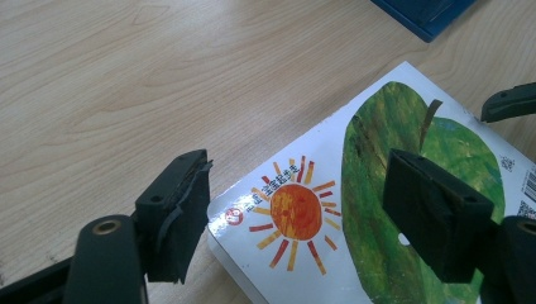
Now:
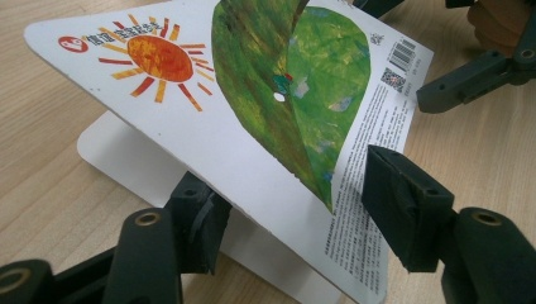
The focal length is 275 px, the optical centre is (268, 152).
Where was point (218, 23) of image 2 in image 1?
[348, 148]
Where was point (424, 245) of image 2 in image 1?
on the gripper
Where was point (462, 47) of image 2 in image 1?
out of view
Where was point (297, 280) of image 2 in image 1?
out of view
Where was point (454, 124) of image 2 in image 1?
out of view
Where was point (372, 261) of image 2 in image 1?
out of view
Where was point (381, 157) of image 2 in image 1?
on the gripper
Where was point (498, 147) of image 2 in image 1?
out of view
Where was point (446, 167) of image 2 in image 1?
out of view
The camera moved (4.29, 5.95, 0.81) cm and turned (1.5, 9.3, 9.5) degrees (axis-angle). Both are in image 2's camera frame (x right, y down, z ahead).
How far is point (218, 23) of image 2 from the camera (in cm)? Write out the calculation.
In image 1: (348, 148)
Lens distortion: small
With the camera's turn undone = (348, 148) rotated by (-1.5, -9.3, -9.5) degrees = (300, 146)
Parallax in y = 146 - 23 = 123 px
Pixels from centre = 146 - 152 = -6 px
Depth = (focal length · move down - pixels from centre · move ahead) / parallax = (275 · 5.95 - (-6) · 0.81) / 123 = (1636.25 - (-4.86)) / 123 = 1641.11 / 123 = 13.3 cm
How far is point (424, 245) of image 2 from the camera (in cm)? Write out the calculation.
In image 1: it moves with the camera, so can't triangulate
Depth ≈ 6.8 cm
